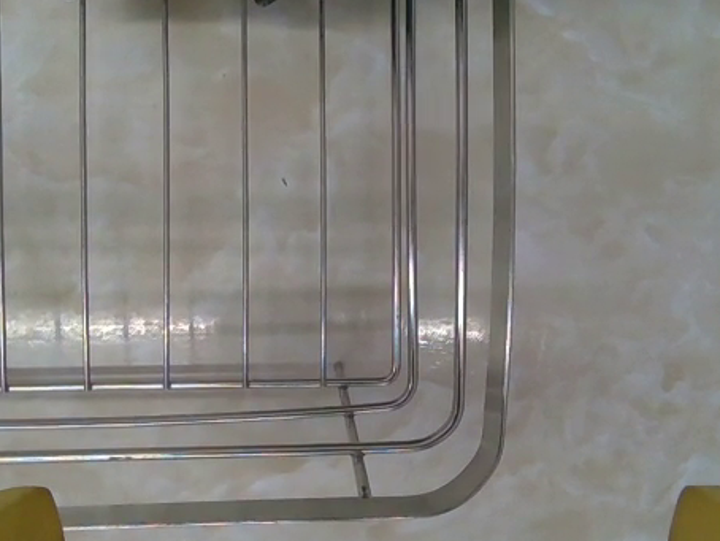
The estimated depth of the spot at (706,359) from the camera is 28 centimetres.
Going straight from the spot at (348,376) to the spot at (164,427) covers 8 centimetres.
Straight-line distance, the spot at (16,65) to the spot at (706,359): 32 centimetres.
Measured from the camera, the spot at (164,427) is 26 centimetres away.
Seen from the camera, the spot at (482,38) lies at a depth of 27 centimetres.
From the lens, the spot at (187,310) is about 26 centimetres away.
In camera coordinates, the spot at (630,154) has a depth of 28 centimetres.
